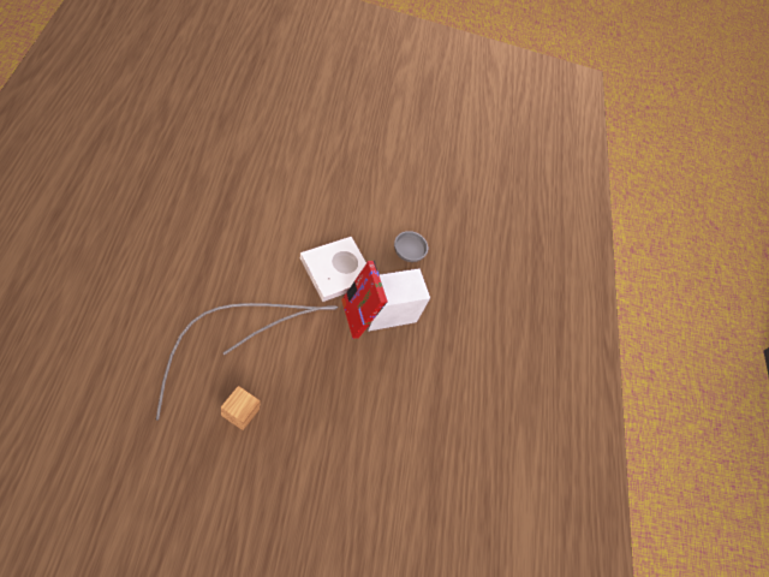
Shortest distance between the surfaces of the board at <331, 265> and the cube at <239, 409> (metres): 0.172
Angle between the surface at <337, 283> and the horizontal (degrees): 0
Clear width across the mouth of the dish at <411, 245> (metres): 0.047
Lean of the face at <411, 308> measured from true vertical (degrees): 0
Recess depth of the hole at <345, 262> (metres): 0.013
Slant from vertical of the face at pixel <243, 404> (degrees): 90
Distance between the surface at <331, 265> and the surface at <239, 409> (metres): 0.245
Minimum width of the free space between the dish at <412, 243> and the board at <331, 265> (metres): 0.054
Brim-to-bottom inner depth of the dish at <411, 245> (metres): 0.009
